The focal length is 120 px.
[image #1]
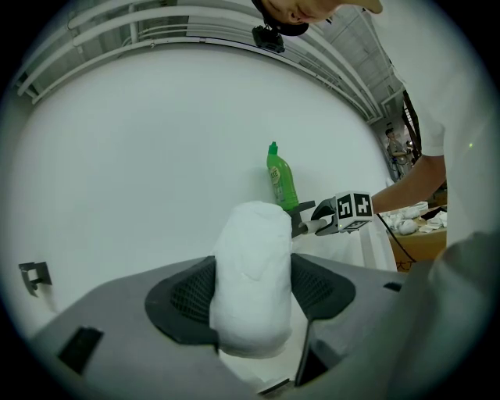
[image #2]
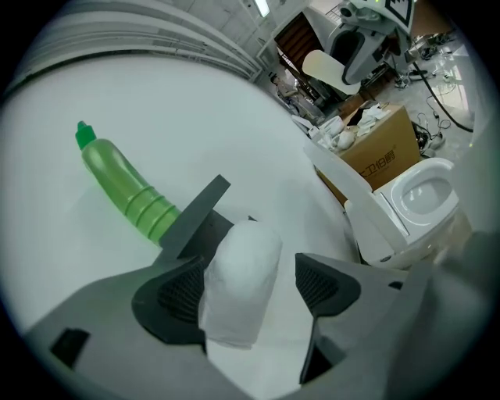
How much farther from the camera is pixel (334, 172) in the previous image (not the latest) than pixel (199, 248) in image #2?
0.440 meters.
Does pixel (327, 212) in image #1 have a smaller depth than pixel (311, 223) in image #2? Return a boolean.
True
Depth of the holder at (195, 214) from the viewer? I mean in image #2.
0.104 meters.
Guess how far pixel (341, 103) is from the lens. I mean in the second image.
1.952 meters.
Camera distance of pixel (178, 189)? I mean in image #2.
0.195 meters.
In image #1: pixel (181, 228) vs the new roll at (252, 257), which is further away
Pixel (181, 228).
